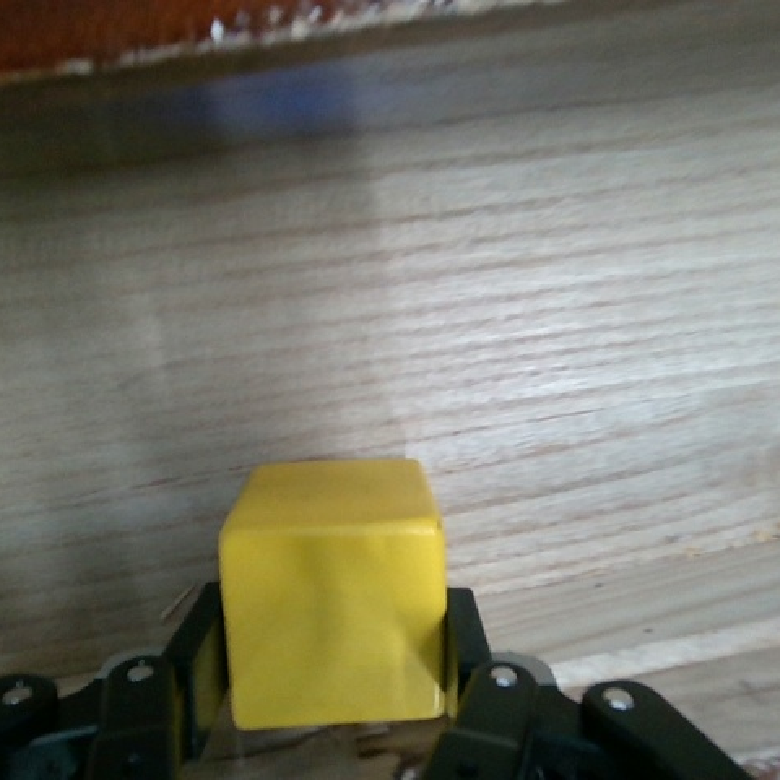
width of the yellow block in scene: 49 millimetres
